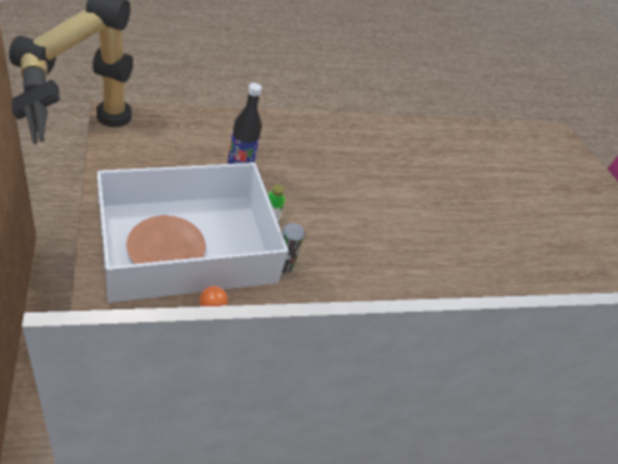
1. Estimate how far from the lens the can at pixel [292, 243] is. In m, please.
The can at pixel [292, 243] appears at a camera distance of 1.28m.
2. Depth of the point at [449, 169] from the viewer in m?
The z-distance from the camera to the point at [449, 169] is 1.81m.
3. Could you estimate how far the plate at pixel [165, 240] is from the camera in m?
The plate at pixel [165, 240] lies at roughly 1.33m from the camera.
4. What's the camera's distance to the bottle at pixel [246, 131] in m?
From where the picture was taken, the bottle at pixel [246, 131] is about 1.40m away.
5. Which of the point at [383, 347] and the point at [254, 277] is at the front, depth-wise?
Looking at the point at [383, 347] and the point at [254, 277], what sits nearer the lens is the point at [383, 347].
